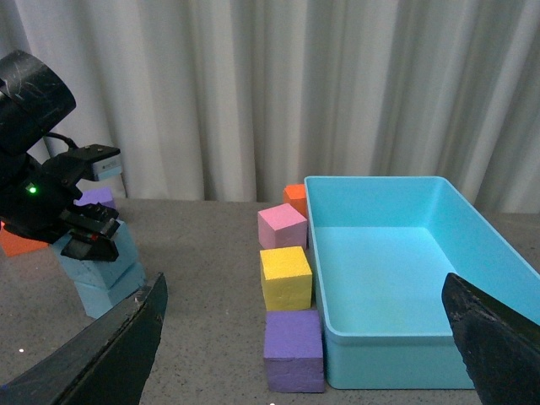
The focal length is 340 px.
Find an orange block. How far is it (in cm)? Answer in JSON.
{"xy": [295, 191], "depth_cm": 61.0}
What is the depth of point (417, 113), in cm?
64.4
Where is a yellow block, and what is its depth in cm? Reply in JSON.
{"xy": [285, 272], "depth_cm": 42.6}
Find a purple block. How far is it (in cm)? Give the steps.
Position in the image: (293, 341)
Edge pixels: (264, 353), (321, 350)
Size in pixels = sqrt((321 - 264)^2 + (353 - 350)^2) = 57 px
Physical size ≈ 5.7 cm
Distance from the camera = focal length * physical size / size in pixels = 340 * 5.7 / 57 = 34.0 cm
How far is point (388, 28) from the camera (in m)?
0.541
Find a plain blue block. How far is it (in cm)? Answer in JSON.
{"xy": [98, 299], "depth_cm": 41.5}
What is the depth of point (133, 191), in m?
0.740
